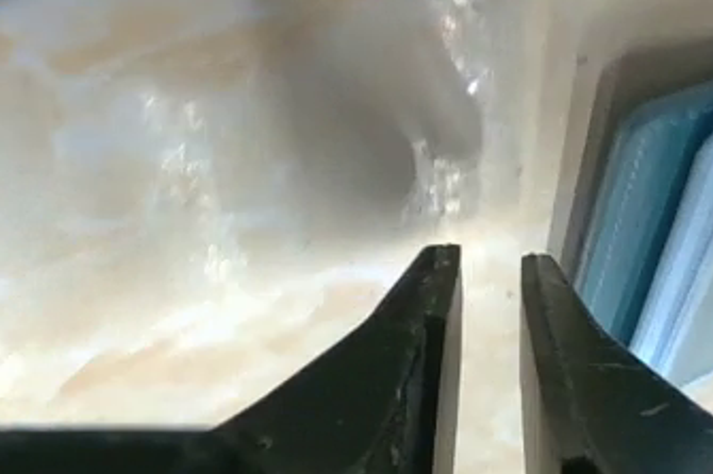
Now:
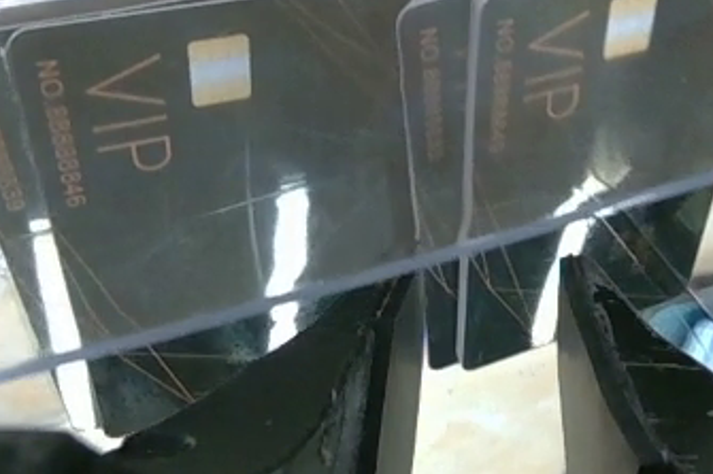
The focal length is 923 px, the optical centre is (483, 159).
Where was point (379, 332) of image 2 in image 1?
on the gripper
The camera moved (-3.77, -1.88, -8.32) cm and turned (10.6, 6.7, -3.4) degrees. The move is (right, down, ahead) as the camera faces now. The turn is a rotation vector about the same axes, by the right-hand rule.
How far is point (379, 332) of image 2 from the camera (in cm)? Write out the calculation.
In image 1: it moves with the camera, so can't triangulate
Estimated depth ≈ 10.7 cm
